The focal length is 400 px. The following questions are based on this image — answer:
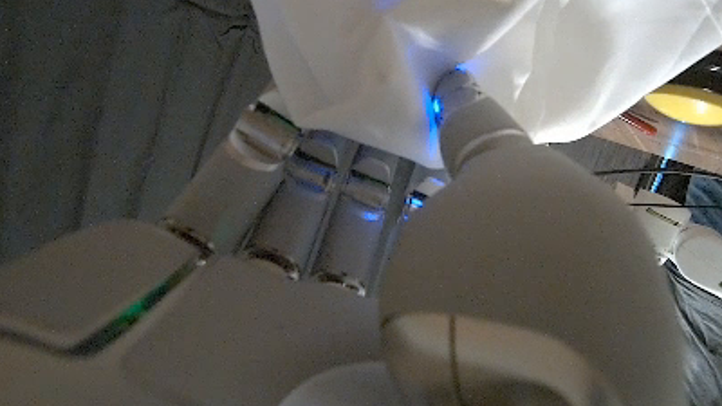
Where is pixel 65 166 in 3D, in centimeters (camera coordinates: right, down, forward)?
(-48.6, -5.8, 73.2)

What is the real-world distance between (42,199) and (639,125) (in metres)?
0.976

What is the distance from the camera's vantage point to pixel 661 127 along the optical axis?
1.900 feet

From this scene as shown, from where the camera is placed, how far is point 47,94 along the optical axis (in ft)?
2.191

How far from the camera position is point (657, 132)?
0.632 m

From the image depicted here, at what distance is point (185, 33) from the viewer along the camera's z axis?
2.377 ft

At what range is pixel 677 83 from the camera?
0.281m

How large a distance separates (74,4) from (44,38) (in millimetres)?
63

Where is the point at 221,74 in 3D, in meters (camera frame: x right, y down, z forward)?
(-0.263, -0.230, 0.798)

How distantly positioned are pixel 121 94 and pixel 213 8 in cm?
20.6

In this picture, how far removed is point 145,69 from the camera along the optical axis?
2.368 feet

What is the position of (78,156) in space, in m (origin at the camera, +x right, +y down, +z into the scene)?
(-0.469, -0.075, 0.735)

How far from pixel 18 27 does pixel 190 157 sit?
1.015 ft

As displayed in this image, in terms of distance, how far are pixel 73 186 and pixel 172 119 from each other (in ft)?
0.617

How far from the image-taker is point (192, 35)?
0.732 m

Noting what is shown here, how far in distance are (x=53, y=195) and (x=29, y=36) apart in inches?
9.68

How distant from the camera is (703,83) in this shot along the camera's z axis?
269 mm

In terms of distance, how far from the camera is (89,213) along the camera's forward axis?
792mm
